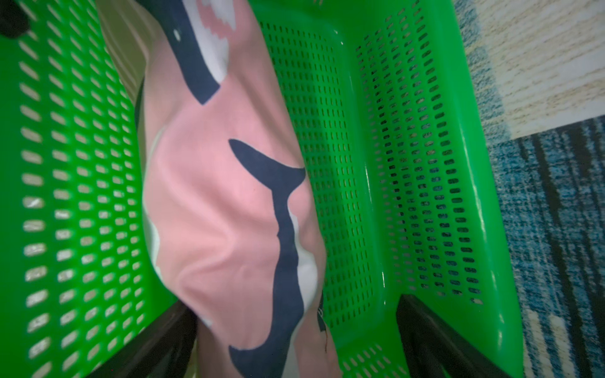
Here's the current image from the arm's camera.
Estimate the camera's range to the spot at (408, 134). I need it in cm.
About 19.6 cm.

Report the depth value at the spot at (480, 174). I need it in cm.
About 15.6 cm.

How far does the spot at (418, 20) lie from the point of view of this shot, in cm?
About 17.9 cm.

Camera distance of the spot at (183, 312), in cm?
About 7.7 cm.

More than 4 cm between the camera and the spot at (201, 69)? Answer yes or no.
Yes.

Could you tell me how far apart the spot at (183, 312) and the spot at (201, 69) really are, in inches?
About 3.3 in.

